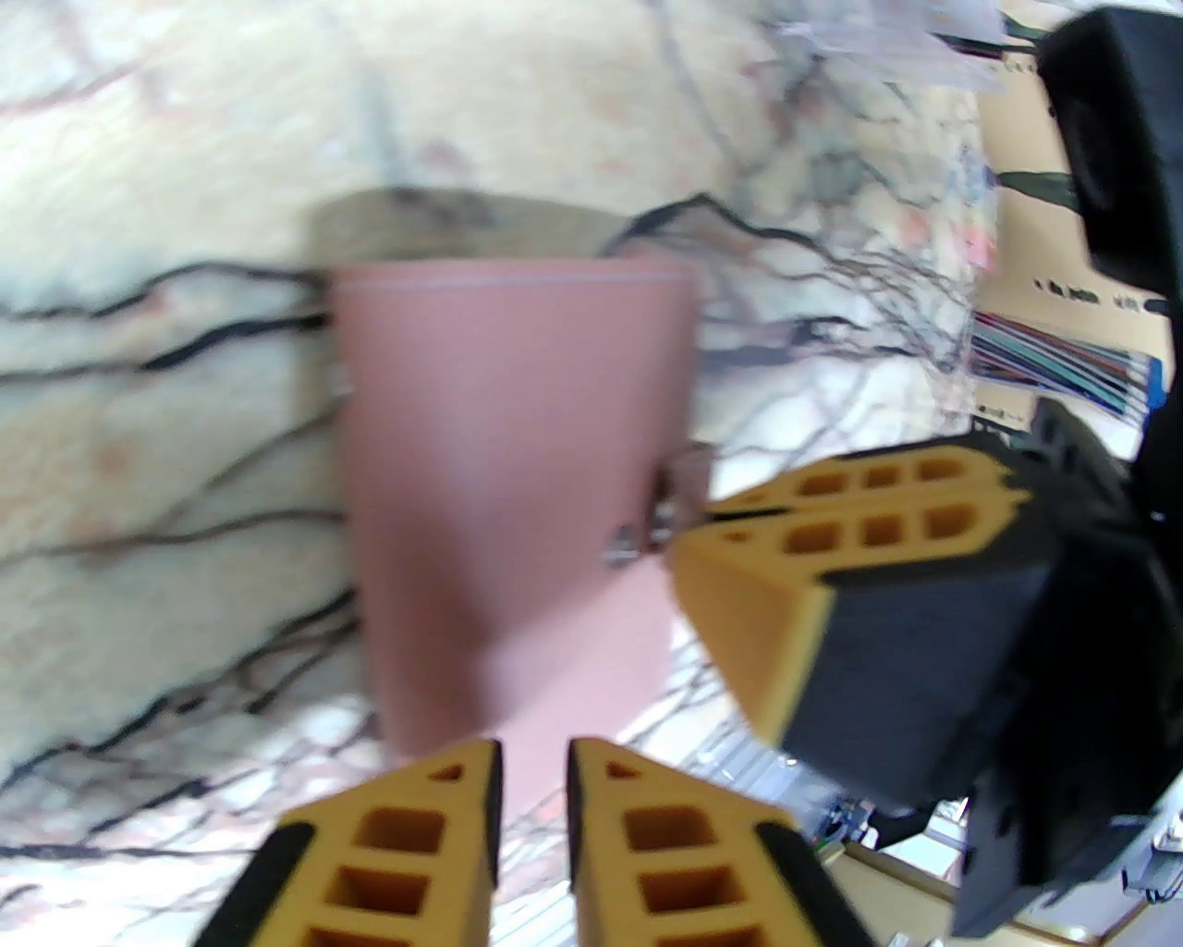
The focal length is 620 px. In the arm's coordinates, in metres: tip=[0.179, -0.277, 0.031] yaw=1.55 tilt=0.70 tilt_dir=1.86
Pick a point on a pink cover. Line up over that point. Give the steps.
Pink cover: pixel (519, 402)
Going straight down, the gripper lands at: (471, 714)
Gap right in the image: about 0.009 m
Gap up in the image: about 0.052 m
Image right, in the arm's axes = (cos(yaw), sin(yaw)) = (cos(1.55), sin(1.55)) = (0.021, 1.000)
Image up, in the arm's axes = (-sin(yaw), cos(yaw)) = (-1.000, 0.021)
Move = gap right * image right + gap up * image up = 0.009 * (0.021, 1.000) + 0.052 * (-1.000, 0.021) = (-0.052, 0.010) m
New position = tip + move = (0.179, -0.277) + (-0.052, 0.010) = (0.127, -0.267) m
Length of the move = sqrt((-0.052)^2 + 0.010^2) = 0.053 m
Lined up before moving (within 0.02 m)? 0.053 >= 0.02, so no
